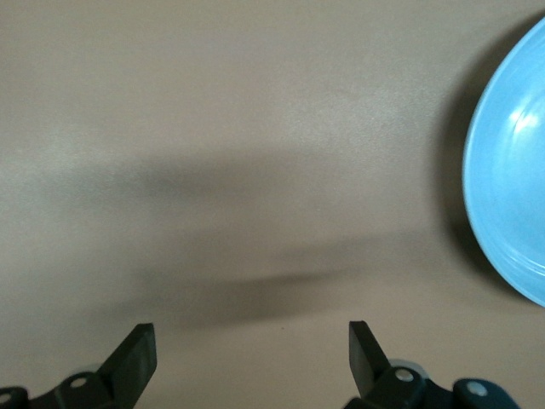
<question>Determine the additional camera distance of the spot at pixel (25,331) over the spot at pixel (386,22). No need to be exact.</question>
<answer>0.04 m</answer>
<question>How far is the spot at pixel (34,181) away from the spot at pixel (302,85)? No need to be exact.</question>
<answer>0.19 m</answer>
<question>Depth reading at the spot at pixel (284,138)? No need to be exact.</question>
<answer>0.21 m</answer>
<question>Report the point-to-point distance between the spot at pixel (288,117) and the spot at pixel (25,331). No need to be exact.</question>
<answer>0.25 m</answer>
